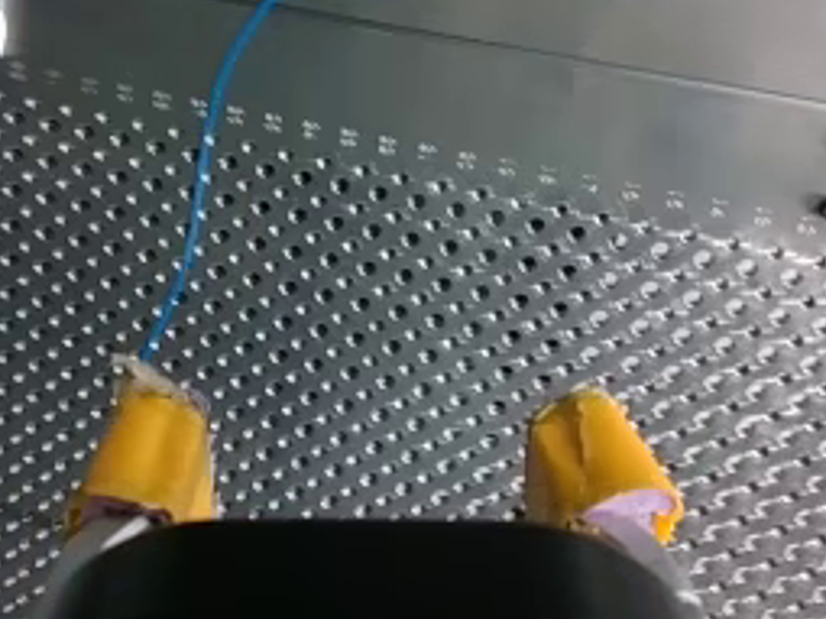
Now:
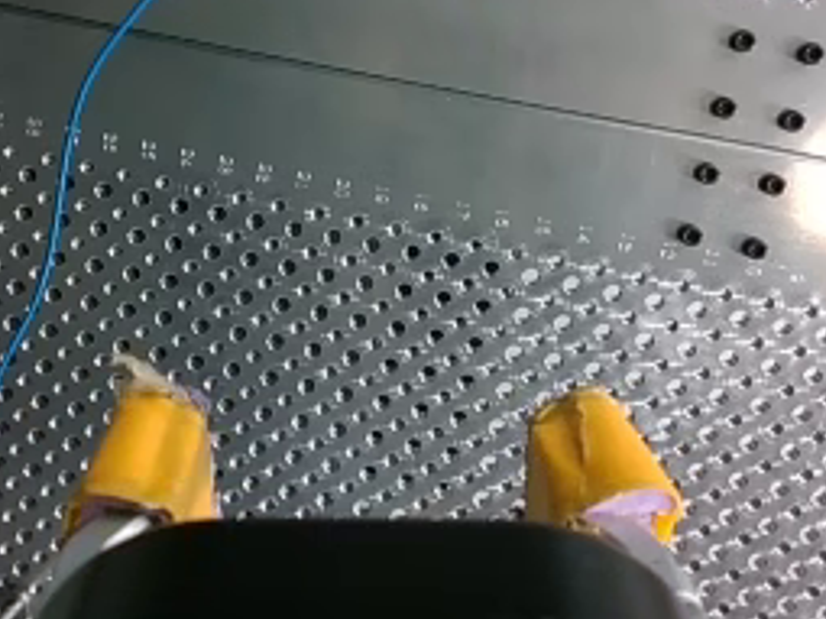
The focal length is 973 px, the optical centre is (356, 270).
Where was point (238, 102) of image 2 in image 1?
[362, 74]
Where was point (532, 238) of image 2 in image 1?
[664, 212]
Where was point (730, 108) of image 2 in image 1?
out of view
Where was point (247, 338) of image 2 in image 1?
[371, 308]
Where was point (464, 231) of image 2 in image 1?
[591, 205]
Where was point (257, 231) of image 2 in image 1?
[380, 203]
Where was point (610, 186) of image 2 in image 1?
[747, 158]
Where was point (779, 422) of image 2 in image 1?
out of view
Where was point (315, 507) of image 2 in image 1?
[437, 468]
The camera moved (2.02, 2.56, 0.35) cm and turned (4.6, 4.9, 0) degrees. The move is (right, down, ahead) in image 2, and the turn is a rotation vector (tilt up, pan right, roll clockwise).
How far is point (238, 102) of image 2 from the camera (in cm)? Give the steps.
Same point in image 1: (362, 74)
Lens distortion: small
Corrected for the turn = (362, 74) rotated by (-4.6, -4.9, 0) degrees = (279, 154)
Shift in y = 154 - 102 = 52 px
Pixels from centre = 154 - 270 = -116 px
Depth = (focal length * move down - pixels from centre * move ahead) / shift = (973 * 2.56 - (-116) * 0.35) / 52 = (2490.88 - (-40.6)) / 52 = 2531.48 / 52 = 48.7 cm
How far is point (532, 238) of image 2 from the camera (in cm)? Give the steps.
Same point in image 1: (664, 212)
Lens distortion: small
Corrected for the turn = (664, 212) rotated by (-4.6, -4.9, 0) degrees = (574, 291)
Shift in y = 291 - 238 = 53 px
Pixels from centre = 291 - 270 = 21 px
Depth = (focal length * move down - pixels from centre * move ahead) / shift = (973 * 2.56 - 21 * 0.35) / 53 = (2490.88 - 7.35) / 53 = 2483.53 / 53 = 46.9 cm
